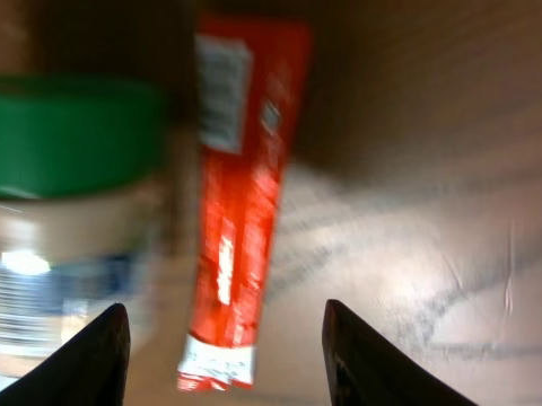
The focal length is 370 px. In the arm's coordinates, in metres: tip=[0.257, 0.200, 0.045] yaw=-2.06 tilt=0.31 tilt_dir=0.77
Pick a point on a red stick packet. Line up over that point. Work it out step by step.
Red stick packet: pixel (252, 50)
Where the gripper would land: (261, 245)
Error right in the image ≈ 0.000 m
Error up in the image ≈ 0.070 m
Image right, in the arm's axes = (cos(yaw), sin(yaw)) = (cos(-2.06), sin(-2.06)) = (-0.470, -0.883)
Image up, in the arm's axes = (-sin(yaw), cos(yaw)) = (0.883, -0.470)
Move = error right × image right + error up × image up = 0.000 × (-0.470, -0.883) + 0.070 × (0.883, -0.470) = (0.062, -0.033) m
Target = tip + move = (0.257, 0.200) + (0.062, -0.033) = (0.319, 0.167) m
Distance to move = √(0.062² + (-0.033)²) = 0.070 m
Lined up to begin with (within 0.02 m)? 0.070 ≥ 0.02, so no
